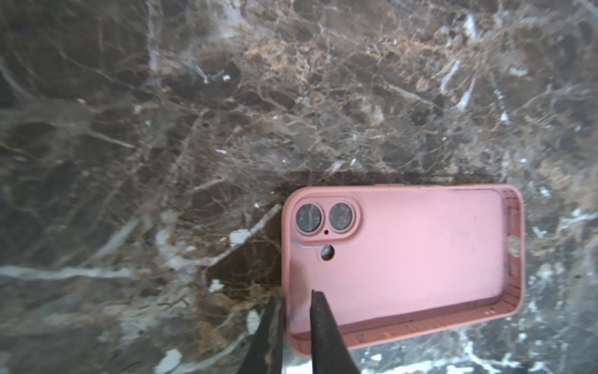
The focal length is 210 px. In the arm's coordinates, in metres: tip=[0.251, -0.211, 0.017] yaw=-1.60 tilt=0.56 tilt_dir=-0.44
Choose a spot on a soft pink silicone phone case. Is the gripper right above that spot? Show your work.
Soft pink silicone phone case: pixel (422, 271)
Going straight down, the gripper lands at: (290, 299)
Error right in the image ≈ 0.077 m
Error up in the image ≈ 0.006 m
Image right, in the arm's axes = (cos(yaw), sin(yaw)) = (cos(-1.60), sin(-1.60)) = (-0.029, -1.000)
Image up, in the arm's axes = (-sin(yaw), cos(yaw)) = (1.000, -0.029)
Move = error right · image right + error up · image up = 0.077 · (-0.029, -1.000) + 0.006 · (1.000, -0.029) = (0.004, -0.077) m
New position = tip + move = (0.251, -0.211) + (0.004, -0.077) = (0.255, -0.288) m
Distance to move = √(0.004² + (-0.077)²) = 0.077 m
Lined up (within 0.02 m)? 0.077 ≥ 0.02, so no
